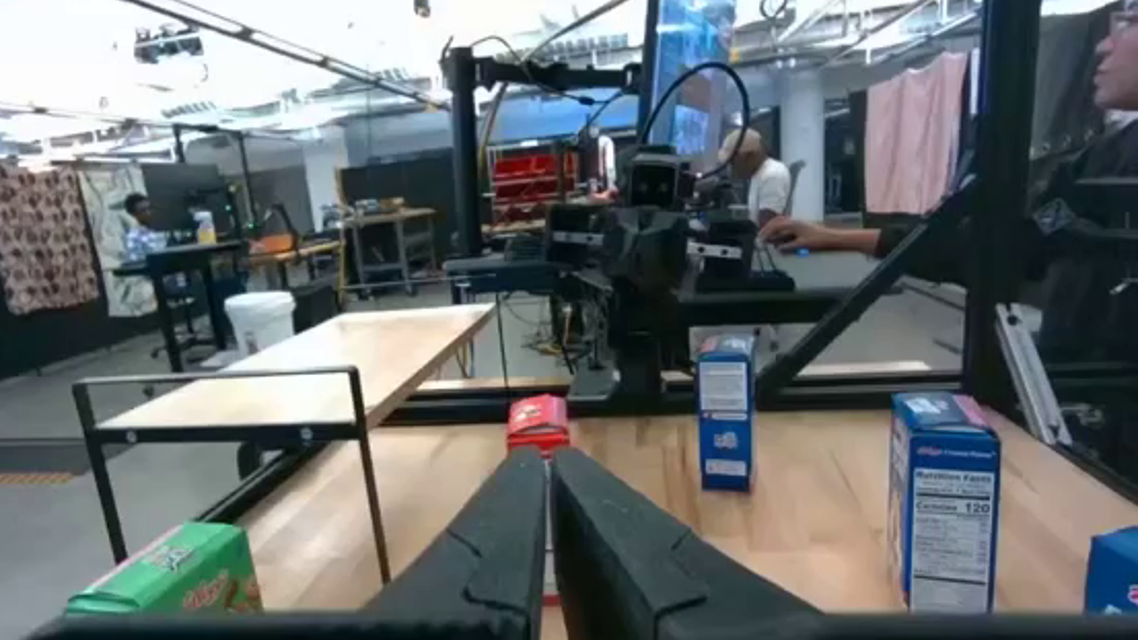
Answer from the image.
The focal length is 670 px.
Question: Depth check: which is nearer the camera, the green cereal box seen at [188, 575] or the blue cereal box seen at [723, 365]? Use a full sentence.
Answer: In this photo, of the green cereal box seen at [188, 575] and the blue cereal box seen at [723, 365], the one closer to the camera is the green cereal box.

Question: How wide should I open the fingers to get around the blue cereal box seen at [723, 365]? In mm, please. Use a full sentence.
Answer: The physical width of the blue cereal box seen at [723, 365] comes out to 43 mm.

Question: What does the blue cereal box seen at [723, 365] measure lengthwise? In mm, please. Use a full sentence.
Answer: The real-world length of the blue cereal box seen at [723, 365] comes to approximately 131 mm.

